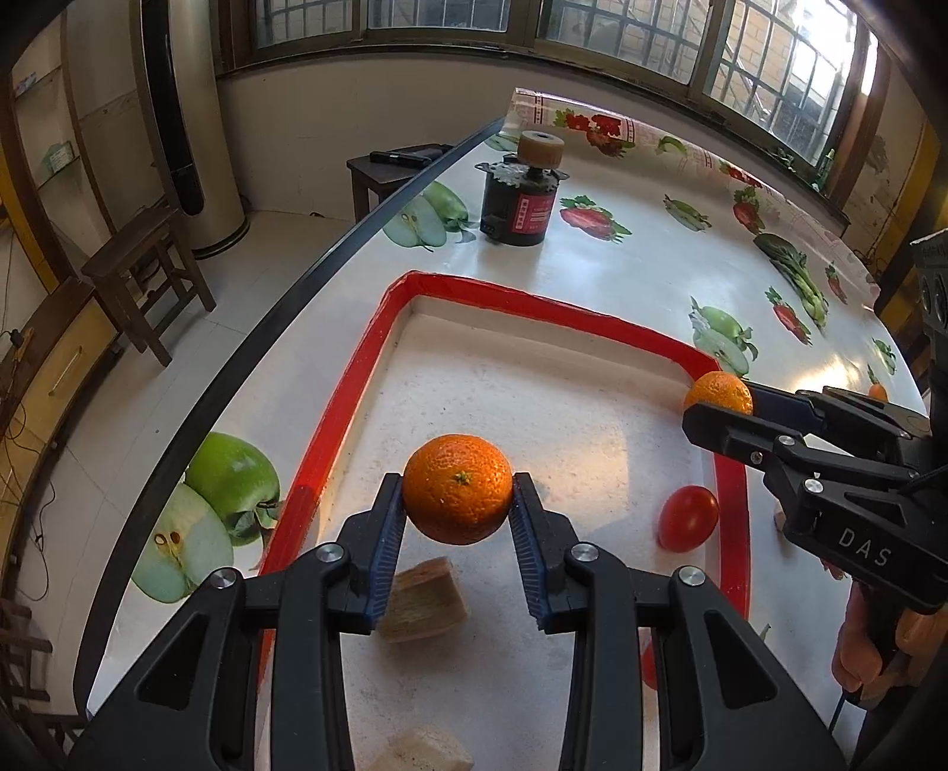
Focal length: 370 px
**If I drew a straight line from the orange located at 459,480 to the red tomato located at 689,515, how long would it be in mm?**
113

